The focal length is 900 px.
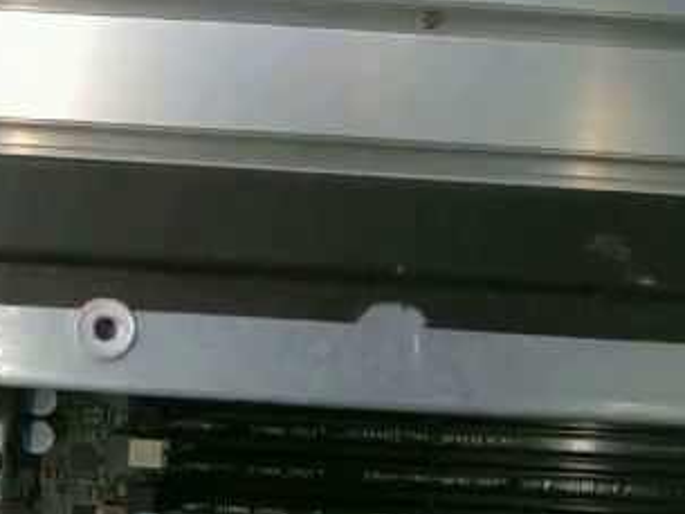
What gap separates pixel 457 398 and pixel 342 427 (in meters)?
0.15

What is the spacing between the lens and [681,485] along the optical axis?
227 mm

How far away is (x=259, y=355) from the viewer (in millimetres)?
71

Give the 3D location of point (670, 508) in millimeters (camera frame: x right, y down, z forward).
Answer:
(79, 62, 227)

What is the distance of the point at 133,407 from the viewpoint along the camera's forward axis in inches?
7.87

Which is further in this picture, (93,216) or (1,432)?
(1,432)

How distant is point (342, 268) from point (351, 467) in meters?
0.16

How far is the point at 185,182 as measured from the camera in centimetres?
7.1

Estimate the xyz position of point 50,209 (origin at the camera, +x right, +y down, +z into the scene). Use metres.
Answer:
(-0.023, -0.004, 0.069)

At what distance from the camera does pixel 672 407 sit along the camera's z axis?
2.96 inches

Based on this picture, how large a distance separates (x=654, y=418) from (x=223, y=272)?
0.04 meters

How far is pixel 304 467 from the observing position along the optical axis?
0.713 ft

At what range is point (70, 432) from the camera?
211 mm

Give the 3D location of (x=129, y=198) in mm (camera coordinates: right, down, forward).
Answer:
(-17, -5, 70)

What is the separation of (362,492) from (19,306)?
16.2 centimetres

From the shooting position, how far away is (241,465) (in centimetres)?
21.5

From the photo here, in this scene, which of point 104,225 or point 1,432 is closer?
point 104,225

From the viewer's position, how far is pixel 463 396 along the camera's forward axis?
0.240 feet

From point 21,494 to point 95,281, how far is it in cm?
16.1

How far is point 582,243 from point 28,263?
0.04m
